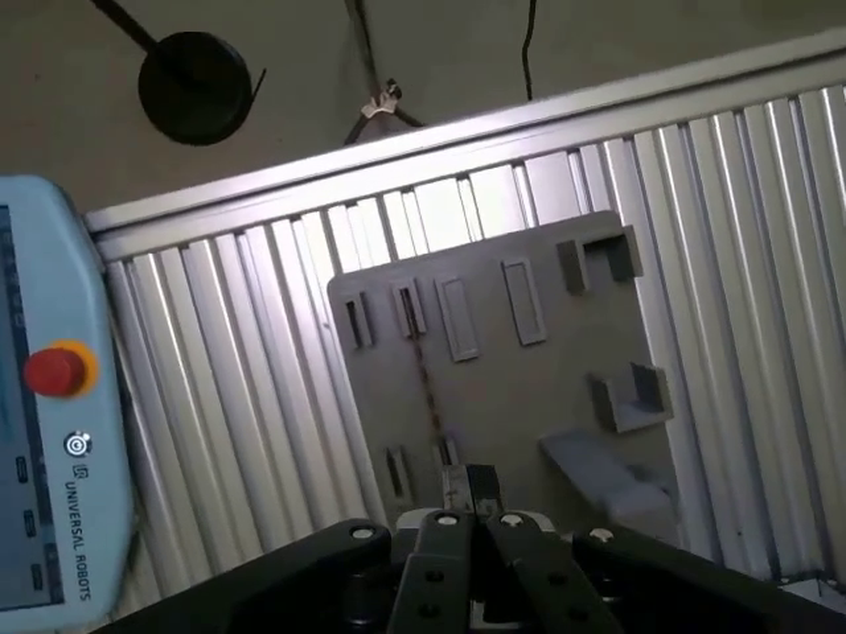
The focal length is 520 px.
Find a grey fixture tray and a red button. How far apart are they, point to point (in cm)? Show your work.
Grey fixture tray: pixel (533, 337), depth ≈ 35.2 cm
Red button: pixel (54, 370), depth ≈ 31.0 cm
Gap across the image ≈ 29.6 cm
Depth gap = 35.2 - 31.0 = 4.2 cm
Straight-line distance = √(gap across the image² + depth gap²) = √(29.6² + 4.2²) = 29.9 cm
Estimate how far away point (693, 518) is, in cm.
37.8
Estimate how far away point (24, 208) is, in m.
0.321
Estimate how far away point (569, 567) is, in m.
0.097
